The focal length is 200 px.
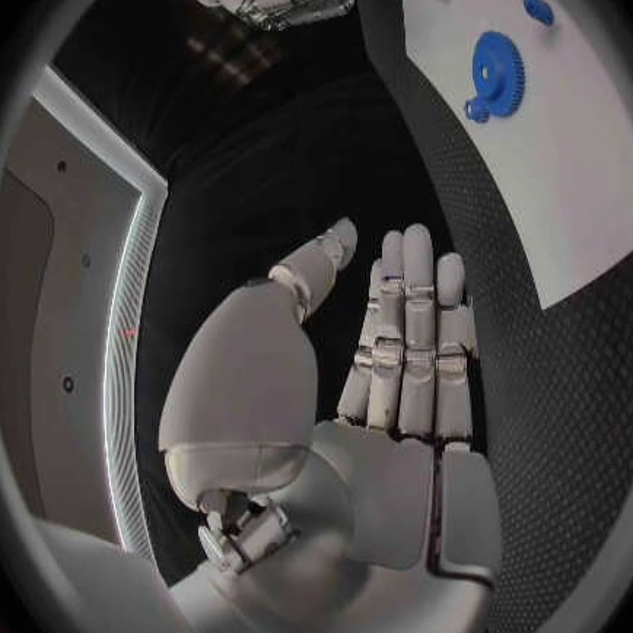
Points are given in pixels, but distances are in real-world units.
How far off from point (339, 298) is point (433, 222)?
409 millimetres

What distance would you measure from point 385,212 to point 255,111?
1.108 metres

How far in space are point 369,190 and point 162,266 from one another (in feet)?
4.536

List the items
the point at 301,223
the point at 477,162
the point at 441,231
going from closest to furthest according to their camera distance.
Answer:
the point at 477,162 → the point at 441,231 → the point at 301,223

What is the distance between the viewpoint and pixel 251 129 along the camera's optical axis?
1.052 m

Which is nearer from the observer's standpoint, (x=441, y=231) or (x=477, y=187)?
(x=477, y=187)

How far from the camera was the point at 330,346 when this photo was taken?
642mm

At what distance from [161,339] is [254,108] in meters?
1.339

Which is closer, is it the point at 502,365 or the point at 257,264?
the point at 502,365

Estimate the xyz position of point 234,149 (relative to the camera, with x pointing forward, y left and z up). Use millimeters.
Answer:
(1073, 556, 874)

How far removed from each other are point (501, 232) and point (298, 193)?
0.813 m

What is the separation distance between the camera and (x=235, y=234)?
2.989 ft

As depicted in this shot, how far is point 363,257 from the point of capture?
668 mm

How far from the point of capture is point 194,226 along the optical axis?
1.068 meters

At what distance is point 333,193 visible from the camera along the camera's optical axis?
75.6cm

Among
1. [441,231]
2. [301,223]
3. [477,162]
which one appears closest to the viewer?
[477,162]

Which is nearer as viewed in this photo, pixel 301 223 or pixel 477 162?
pixel 477 162

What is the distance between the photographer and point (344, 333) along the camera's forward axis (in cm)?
60.6

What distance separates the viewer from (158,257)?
120.8 cm

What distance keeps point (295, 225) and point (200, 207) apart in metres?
0.763

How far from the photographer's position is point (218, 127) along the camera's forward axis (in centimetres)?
108.4

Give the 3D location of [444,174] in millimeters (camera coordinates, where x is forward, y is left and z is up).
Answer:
(239, -198, 179)

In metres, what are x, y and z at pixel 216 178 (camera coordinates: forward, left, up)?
(1.078, 0.655, 0.705)
